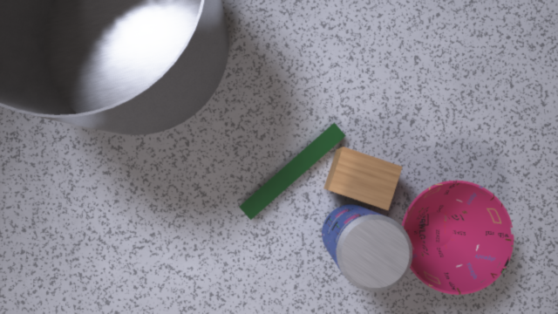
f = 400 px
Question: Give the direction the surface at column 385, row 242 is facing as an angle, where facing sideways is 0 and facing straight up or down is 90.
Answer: 90 deg

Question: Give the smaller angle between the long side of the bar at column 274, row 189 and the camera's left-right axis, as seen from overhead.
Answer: 41 deg

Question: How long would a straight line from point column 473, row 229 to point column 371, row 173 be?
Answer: 13.6 centimeters

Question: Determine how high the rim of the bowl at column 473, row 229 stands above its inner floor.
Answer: 5.6 centimeters

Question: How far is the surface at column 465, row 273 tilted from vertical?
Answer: 32 deg

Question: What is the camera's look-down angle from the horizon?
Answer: 88 deg

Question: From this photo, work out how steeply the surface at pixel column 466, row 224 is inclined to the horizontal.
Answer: 55 deg

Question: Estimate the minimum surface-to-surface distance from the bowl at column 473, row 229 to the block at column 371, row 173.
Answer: 1.7 centimeters

